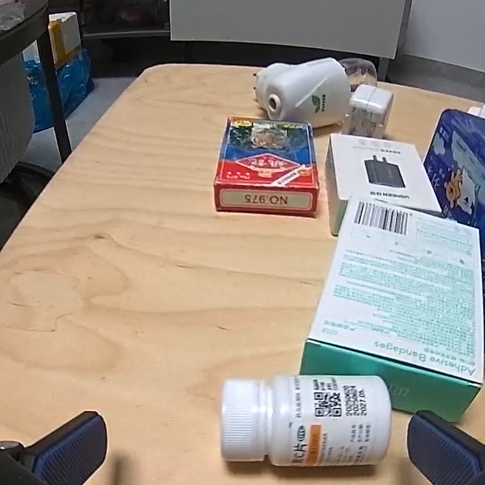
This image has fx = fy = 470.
Give me the width of the white pill bottle, please.
Answer:
3.0 cm.
Which lies at the greater depth: the teal adhesive-bandage box seen at (404, 308) or the wooden table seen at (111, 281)?
Answer:
The wooden table.
I want the one farther from the camera, the red playing-card pack or the blue tin.
Answer:
The red playing-card pack.
Please, the length of the white pill bottle?
Answer:
5.4 cm.
Which is further into the scene, the white pill bottle or the white charger box seen at (377, 174)?
Answer:
The white charger box.
